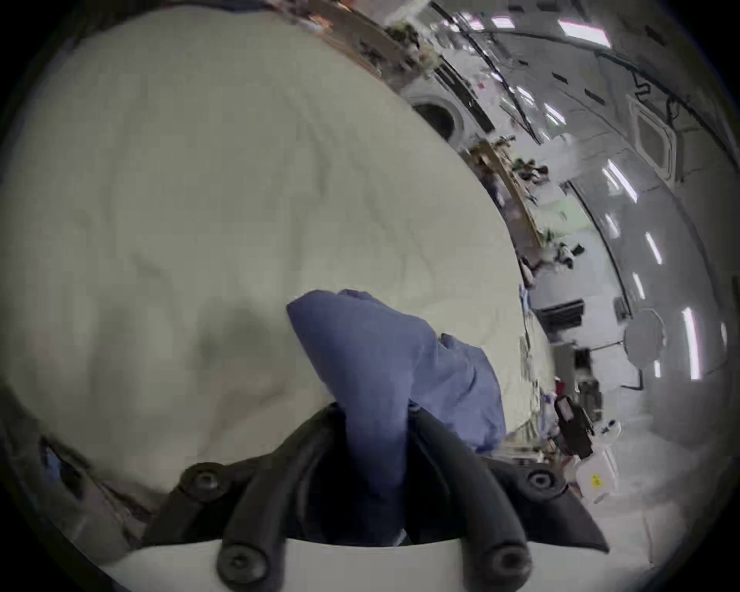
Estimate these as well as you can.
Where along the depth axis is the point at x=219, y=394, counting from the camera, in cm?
10.6 cm.
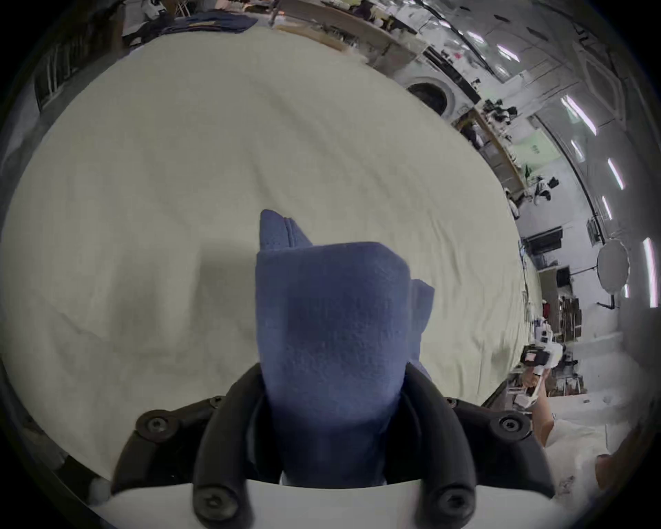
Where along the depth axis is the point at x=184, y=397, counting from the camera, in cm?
10.0 cm.
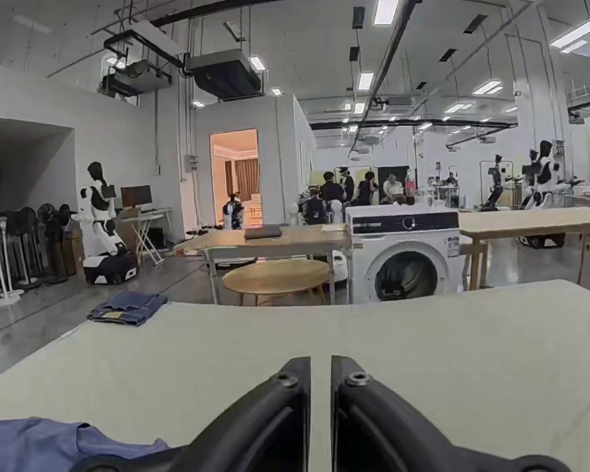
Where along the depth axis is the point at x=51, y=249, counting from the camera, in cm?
357.6 cm.
